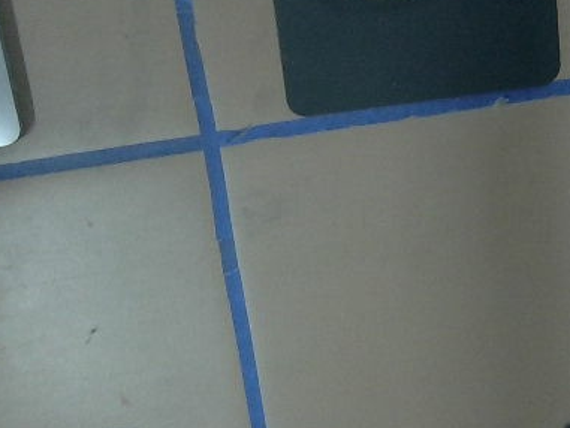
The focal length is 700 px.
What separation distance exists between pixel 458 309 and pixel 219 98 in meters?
0.203

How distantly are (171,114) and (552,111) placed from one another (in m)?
0.232

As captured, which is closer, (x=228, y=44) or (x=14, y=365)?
(x=228, y=44)

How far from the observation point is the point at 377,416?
46.8cm

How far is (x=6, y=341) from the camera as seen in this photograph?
1.480ft

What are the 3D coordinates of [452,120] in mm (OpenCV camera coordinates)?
(102, -57, 421)

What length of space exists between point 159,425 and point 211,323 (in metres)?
0.080

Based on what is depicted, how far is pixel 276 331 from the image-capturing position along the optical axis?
1.484ft

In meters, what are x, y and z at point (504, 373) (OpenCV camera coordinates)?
(0.146, 0.105, 0.462)

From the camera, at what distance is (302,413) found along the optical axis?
0.466 meters

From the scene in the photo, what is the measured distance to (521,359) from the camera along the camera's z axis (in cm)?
46.0

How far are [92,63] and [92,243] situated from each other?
0.361ft

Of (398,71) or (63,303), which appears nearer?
(398,71)

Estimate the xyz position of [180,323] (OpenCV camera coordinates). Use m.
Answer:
(-0.067, 0.070, 0.450)

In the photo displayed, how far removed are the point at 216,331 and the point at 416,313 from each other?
13.0 centimetres

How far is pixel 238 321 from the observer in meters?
0.450

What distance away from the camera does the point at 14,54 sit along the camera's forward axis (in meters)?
0.405

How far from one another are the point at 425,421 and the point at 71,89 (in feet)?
1.024

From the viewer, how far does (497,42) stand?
40.9 cm

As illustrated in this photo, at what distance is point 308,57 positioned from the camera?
41.0 centimetres

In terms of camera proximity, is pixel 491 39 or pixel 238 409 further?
pixel 238 409
